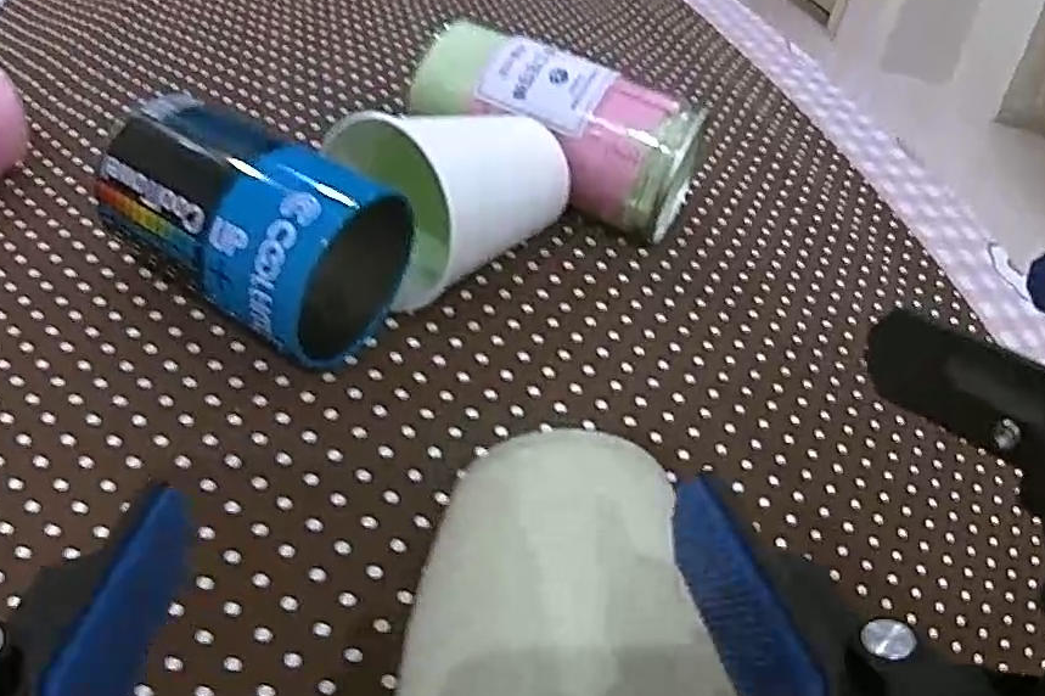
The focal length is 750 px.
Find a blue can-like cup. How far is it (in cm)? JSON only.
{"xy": [282, 236], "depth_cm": 22.6}
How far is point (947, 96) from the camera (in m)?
2.75
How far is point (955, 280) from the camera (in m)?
0.36
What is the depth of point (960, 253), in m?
0.38
